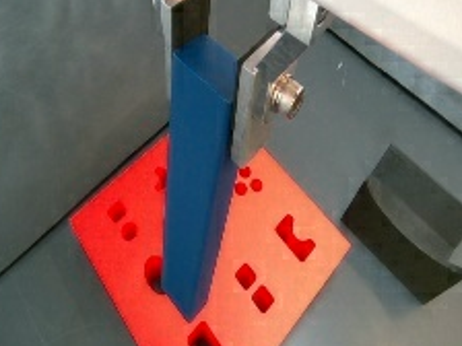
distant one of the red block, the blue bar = the red block
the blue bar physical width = 35 mm
